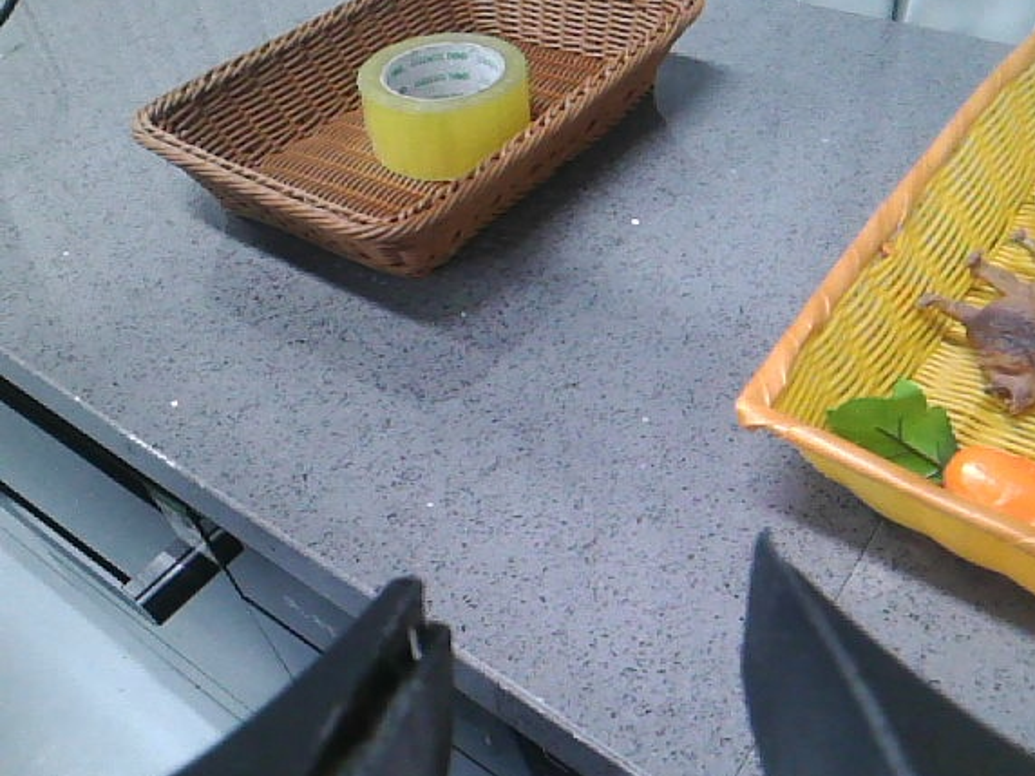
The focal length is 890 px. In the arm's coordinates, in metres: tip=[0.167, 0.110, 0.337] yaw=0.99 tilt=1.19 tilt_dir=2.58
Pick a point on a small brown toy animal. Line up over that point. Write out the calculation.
Small brown toy animal: pixel (1012, 322)
Where the gripper would land: below the picture
Offset right in the picture ≈ 0.188 m
Offset up in the picture ≈ 0.262 m
Picture right, in the arm's axes = (cos(yaw), sin(yaw)) = (cos(0.99), sin(0.99)) = (0.549, 0.836)
Picture up, in the arm's axes = (-sin(yaw), cos(yaw)) = (-0.836, 0.549)
Move = offset right × picture right + offset up × picture up = 0.188 × (0.549, 0.836) + 0.262 × (-0.836, 0.549) = (-0.116, 0.301) m
Goal = tip + move = (0.167, 0.110) + (-0.116, 0.301) = (0.051, 0.411) m
Length of the move = √((-0.116)² + 0.301²) = 0.323 m
Lined up already (within 0.02 m)? 0.323 ≥ 0.02, so no
